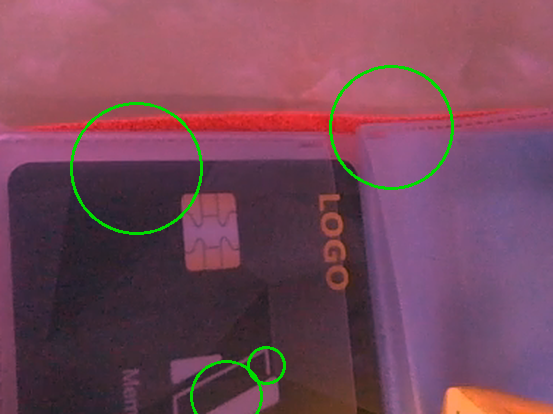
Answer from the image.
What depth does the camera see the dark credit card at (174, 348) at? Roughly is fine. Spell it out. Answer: eight centimetres
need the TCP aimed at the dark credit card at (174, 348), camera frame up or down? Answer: up
